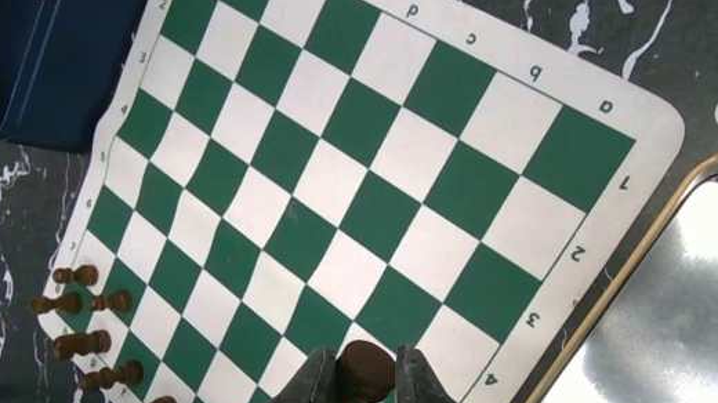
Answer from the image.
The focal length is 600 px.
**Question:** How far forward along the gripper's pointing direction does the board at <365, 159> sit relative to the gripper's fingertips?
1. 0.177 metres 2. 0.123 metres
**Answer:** 1

